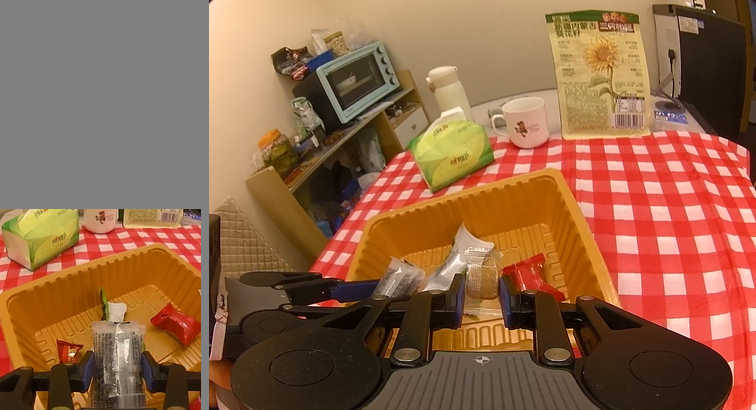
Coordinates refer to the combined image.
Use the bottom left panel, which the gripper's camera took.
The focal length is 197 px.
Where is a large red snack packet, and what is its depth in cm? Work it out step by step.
Pixel: (176, 325)
Edge pixels: (169, 334), (183, 313)
Size in pixels = √((183 − 169)² + (334 − 313)²) = 25 px
True size ≈ 3.5 cm
Depth = focal length × true size / size in pixels = 197 × 3.5 / 25 = 27.6 cm
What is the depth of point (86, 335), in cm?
26.3
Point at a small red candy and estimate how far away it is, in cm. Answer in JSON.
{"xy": [68, 351], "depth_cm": 22.3}
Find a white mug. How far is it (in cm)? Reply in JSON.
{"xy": [102, 213], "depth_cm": 41.6}
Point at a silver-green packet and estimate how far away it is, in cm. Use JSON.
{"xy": [113, 312], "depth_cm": 27.3}
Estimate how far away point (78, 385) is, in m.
0.09
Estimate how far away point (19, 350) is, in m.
0.17
